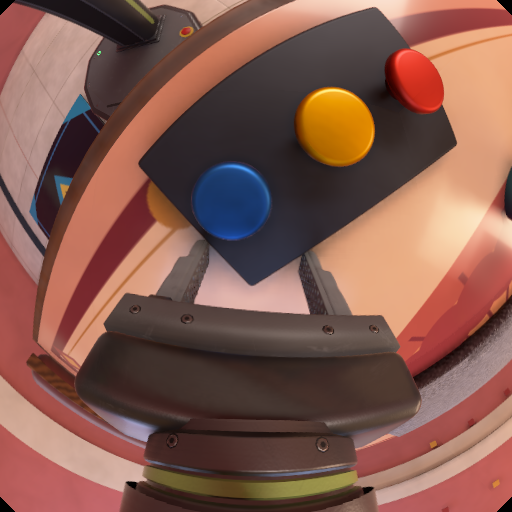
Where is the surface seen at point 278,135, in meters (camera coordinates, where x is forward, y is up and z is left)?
(0.113, 0.073, -0.014)

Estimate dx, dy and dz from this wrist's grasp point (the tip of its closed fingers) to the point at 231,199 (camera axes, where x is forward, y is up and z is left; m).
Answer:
(-0.058, 0.029, 0.012)

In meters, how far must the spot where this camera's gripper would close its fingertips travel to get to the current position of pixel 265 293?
0.046

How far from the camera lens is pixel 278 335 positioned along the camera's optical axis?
0.067 meters

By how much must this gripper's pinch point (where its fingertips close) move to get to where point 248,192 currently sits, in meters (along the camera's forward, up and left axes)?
(-0.060, 0.032, 0.003)

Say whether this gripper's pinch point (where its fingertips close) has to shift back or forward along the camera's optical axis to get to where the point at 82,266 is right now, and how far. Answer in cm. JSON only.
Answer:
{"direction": "forward", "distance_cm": 2.4}

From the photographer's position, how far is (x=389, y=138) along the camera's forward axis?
108 mm

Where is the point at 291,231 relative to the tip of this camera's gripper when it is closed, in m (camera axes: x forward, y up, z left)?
(-0.021, 0.017, -0.025)

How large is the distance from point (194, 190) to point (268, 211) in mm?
41

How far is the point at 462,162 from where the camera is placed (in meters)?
0.121

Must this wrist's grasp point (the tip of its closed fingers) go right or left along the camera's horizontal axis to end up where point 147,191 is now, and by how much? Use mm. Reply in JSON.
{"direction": "left", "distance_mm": 87}

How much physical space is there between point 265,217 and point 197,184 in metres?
0.040

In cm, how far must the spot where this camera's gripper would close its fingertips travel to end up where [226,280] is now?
4.1

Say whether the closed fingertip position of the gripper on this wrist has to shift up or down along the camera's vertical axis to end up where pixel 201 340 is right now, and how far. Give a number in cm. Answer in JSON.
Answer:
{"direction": "down", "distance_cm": 2.6}

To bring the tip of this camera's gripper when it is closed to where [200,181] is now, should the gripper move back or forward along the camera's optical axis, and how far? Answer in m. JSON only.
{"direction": "back", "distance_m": 0.062}

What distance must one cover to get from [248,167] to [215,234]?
41 mm

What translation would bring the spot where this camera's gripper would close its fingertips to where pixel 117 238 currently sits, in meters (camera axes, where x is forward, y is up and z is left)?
(0.006, 0.017, 0.130)

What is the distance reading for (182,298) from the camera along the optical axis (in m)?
0.098

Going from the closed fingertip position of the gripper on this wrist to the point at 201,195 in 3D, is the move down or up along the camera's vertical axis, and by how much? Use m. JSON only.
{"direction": "up", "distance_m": 0.032}

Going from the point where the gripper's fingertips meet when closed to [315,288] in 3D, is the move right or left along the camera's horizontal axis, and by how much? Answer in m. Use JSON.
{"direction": "right", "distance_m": 0.036}
